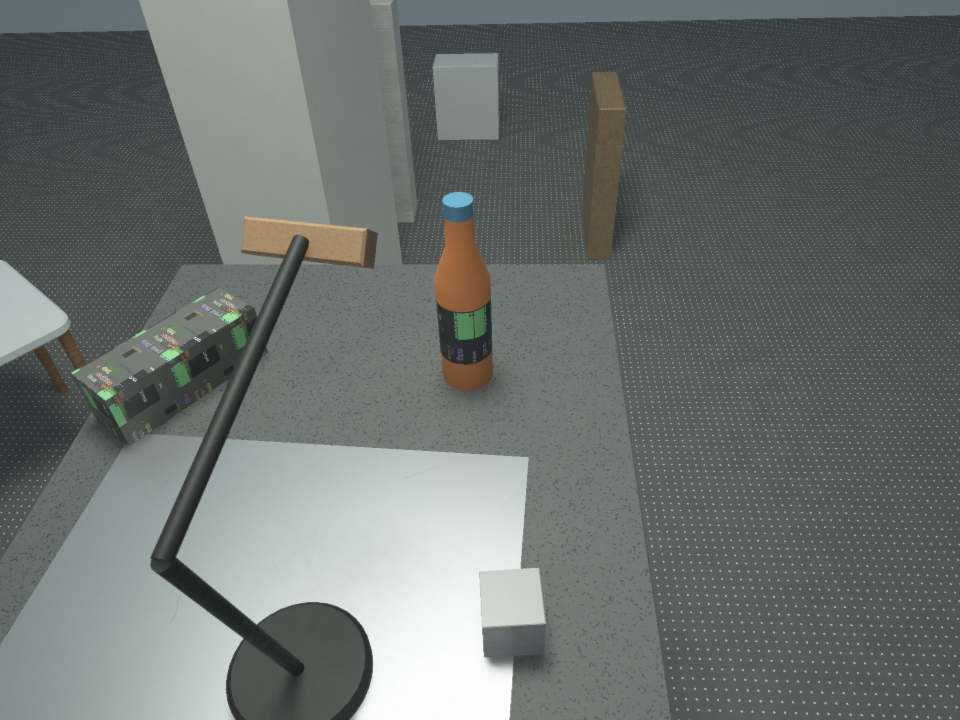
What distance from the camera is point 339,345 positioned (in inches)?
35.82

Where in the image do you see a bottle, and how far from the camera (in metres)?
(463, 300), 0.756 metres

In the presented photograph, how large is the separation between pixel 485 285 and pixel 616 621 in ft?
1.147

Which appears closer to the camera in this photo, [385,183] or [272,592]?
[272,592]

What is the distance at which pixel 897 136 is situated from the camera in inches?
127.18

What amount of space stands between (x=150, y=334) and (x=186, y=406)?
0.090 meters

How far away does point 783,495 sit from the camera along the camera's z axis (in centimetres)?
179.6

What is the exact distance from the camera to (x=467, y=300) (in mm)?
756

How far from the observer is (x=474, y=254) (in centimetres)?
74.2

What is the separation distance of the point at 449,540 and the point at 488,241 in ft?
6.886

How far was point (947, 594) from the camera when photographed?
158.5cm

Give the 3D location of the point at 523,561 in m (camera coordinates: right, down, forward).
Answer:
(0.040, 0.186, 0.671)

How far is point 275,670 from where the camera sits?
1.909ft

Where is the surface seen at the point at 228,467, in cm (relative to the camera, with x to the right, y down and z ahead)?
(-26.5, 11.3, 76.5)

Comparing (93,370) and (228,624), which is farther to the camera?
(93,370)

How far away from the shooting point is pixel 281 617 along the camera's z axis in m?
0.616

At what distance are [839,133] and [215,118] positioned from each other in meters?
2.900

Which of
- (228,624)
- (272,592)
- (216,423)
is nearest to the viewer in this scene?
(216,423)
